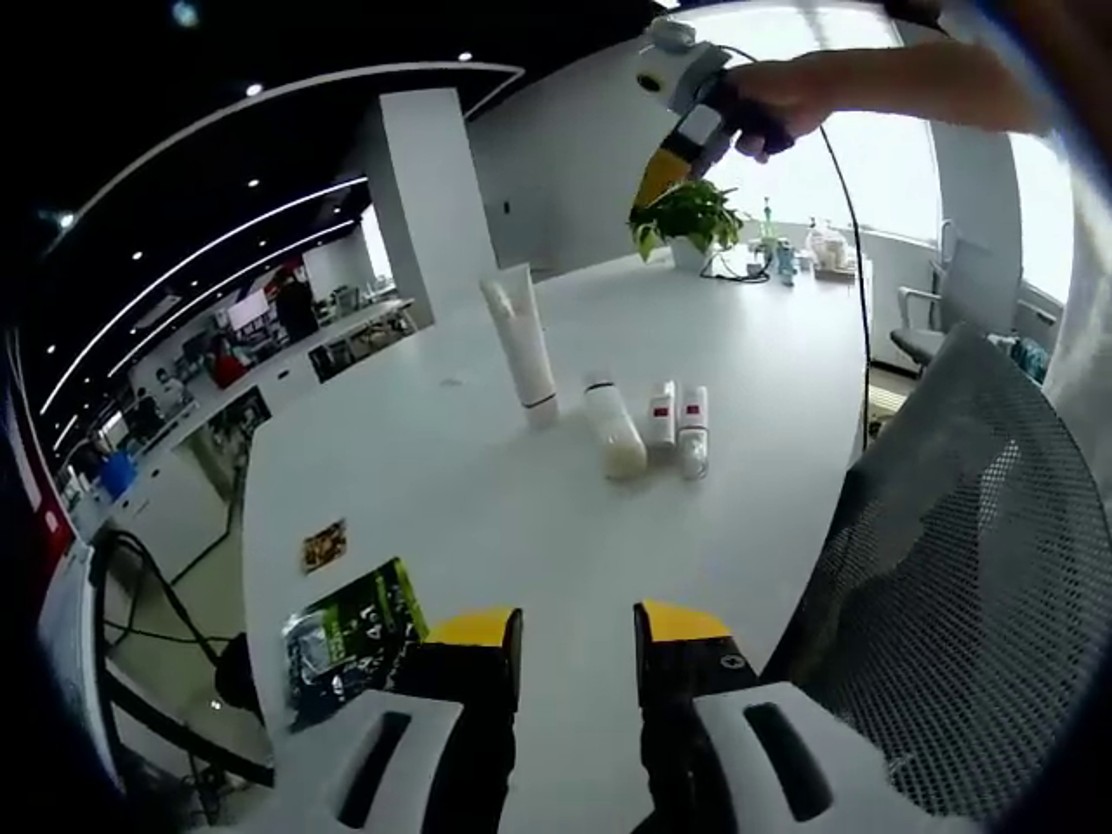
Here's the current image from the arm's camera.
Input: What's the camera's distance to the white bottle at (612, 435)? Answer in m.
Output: 0.328
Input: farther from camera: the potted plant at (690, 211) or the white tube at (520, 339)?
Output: potted plant
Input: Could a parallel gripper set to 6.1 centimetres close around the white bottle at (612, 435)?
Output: Yes.
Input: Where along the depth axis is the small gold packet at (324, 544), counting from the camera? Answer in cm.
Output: 32.6
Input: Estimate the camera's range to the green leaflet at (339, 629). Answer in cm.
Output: 22.9
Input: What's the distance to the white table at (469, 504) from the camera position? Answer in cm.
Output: 34.2
